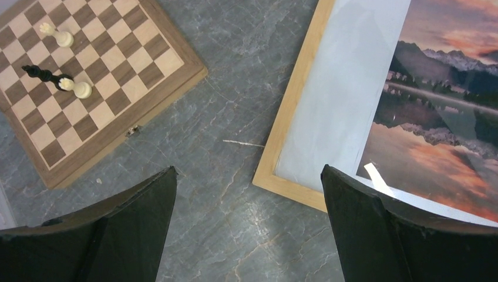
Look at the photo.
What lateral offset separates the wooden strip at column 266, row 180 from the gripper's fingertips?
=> 2.1cm to the right
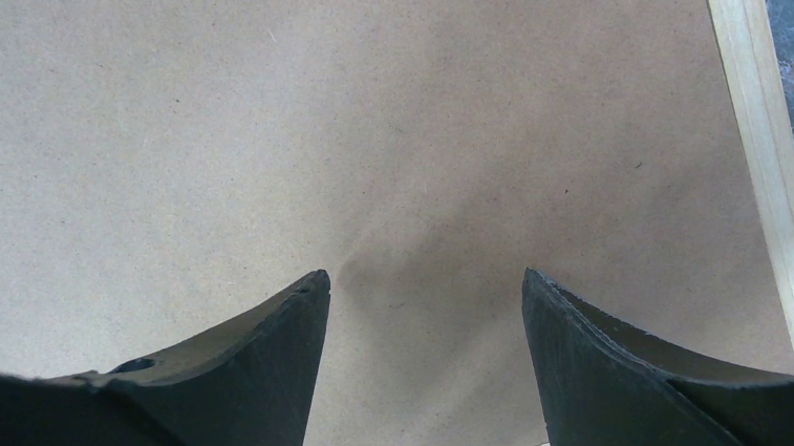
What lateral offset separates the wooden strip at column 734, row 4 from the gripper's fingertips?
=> 9.7cm to the right
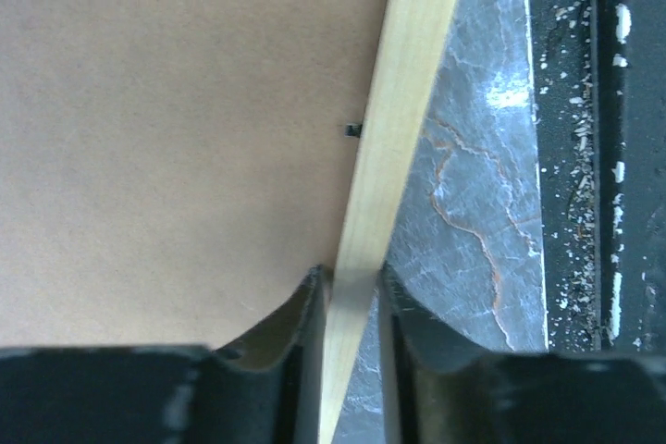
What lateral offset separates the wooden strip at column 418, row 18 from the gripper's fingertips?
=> 1.7cm to the right
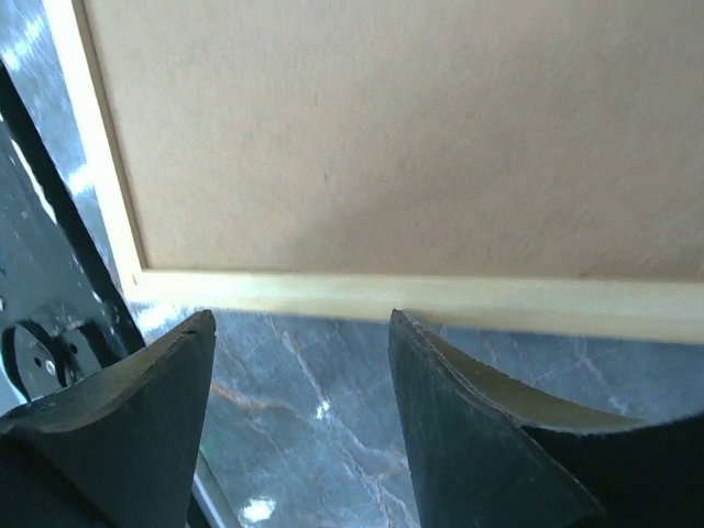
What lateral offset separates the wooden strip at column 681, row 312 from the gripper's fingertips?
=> 10.4cm to the right
